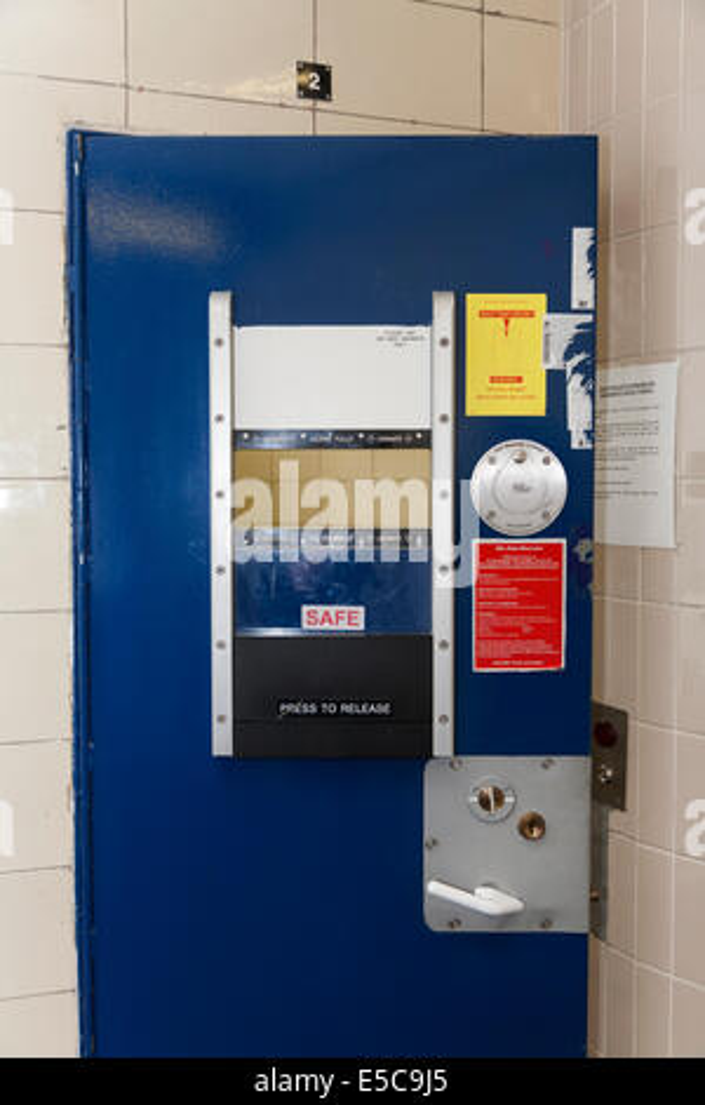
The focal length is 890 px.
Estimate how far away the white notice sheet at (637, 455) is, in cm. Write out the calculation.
Endpoints: (637, 364), (634, 547)
Actual span ≈ 32.4 cm
Span in the image = √((637 − 634)² + (547 − 364)²) = 183 px
Depth = focal length × actual span / span in the image = 890 × 32.4 / 183 = 157.6 cm
